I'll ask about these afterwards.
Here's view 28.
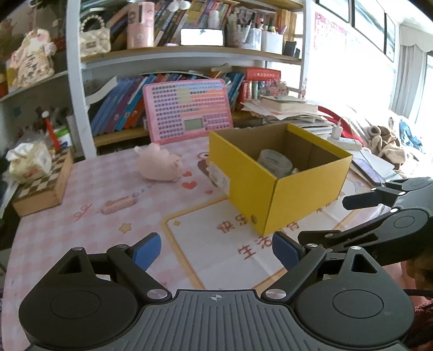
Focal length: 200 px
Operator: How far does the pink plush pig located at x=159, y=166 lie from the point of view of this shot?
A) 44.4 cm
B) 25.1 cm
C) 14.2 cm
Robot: A) 44.4 cm
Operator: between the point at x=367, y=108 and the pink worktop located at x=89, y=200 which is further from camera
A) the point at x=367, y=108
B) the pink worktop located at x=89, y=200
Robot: A) the point at x=367, y=108
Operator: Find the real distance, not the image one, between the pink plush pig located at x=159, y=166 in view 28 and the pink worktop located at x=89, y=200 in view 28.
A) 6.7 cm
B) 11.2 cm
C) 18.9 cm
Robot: C) 18.9 cm
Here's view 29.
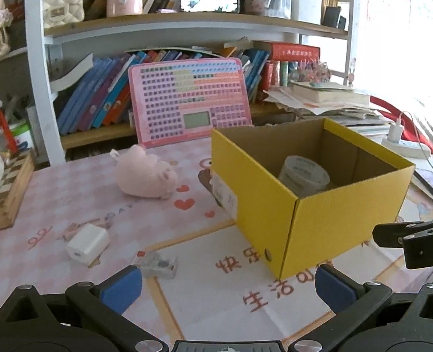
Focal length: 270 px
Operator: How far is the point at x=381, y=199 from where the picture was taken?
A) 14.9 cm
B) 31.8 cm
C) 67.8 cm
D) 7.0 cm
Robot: B) 31.8 cm
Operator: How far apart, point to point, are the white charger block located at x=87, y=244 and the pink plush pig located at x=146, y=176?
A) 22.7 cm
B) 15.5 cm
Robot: B) 15.5 cm
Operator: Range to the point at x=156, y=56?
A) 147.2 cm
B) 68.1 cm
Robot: B) 68.1 cm
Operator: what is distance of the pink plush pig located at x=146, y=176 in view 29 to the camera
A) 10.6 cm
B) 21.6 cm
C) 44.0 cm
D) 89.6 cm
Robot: C) 44.0 cm
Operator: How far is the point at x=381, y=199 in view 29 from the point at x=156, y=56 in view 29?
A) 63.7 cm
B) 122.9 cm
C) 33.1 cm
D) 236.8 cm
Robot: A) 63.7 cm
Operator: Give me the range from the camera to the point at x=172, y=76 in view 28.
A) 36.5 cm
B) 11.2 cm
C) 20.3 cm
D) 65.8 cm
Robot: D) 65.8 cm
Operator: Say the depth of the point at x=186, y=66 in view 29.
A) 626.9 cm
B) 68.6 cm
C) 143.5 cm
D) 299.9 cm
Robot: B) 68.6 cm
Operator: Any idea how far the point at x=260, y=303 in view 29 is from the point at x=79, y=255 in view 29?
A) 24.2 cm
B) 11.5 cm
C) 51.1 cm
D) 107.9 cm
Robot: A) 24.2 cm
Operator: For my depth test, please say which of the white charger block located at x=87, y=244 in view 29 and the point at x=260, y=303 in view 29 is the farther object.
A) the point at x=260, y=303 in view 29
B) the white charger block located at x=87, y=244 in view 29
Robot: B) the white charger block located at x=87, y=244 in view 29
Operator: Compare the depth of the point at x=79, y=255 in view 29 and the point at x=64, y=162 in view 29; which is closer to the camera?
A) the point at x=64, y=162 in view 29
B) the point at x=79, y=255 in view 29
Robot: B) the point at x=79, y=255 in view 29
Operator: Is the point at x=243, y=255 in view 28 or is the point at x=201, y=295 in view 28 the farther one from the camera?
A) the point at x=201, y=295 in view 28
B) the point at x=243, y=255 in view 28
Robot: B) the point at x=243, y=255 in view 28
